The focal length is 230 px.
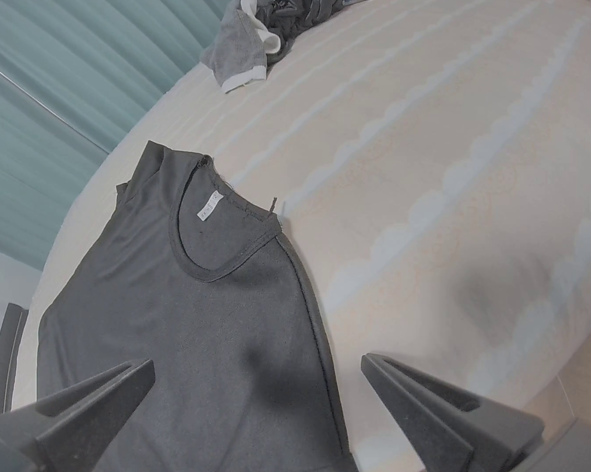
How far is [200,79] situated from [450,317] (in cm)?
80.4

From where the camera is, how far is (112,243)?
0.967 feet

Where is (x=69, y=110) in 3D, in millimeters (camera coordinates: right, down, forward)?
(-1405, -859, 912)

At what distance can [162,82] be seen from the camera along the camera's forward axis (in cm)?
114.5

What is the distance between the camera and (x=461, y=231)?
0.11 metres

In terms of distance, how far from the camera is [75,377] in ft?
0.60

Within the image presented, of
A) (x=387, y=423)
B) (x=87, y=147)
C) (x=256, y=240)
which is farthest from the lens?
(x=87, y=147)

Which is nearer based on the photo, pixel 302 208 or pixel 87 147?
pixel 302 208

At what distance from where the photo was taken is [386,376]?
75mm

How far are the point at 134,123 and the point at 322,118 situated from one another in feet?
5.37

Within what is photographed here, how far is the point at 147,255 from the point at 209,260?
107 millimetres

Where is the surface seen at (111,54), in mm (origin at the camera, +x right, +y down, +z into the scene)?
(-1025, -1123, 862)

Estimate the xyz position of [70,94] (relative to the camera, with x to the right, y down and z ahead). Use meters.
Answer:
(-1.349, -0.940, 0.858)

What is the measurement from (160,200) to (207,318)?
0.645 ft

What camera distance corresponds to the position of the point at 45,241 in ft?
4.43

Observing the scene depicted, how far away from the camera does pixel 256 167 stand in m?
0.21

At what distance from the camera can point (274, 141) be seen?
0.22 meters

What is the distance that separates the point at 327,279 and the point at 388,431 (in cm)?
8.2

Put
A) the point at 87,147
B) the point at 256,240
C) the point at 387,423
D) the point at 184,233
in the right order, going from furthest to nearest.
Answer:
the point at 87,147 → the point at 184,233 → the point at 256,240 → the point at 387,423

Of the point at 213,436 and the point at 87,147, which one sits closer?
the point at 213,436

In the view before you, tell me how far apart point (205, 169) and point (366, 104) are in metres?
0.18

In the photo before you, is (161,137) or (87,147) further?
(87,147)

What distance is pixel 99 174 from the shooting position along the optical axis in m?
0.84
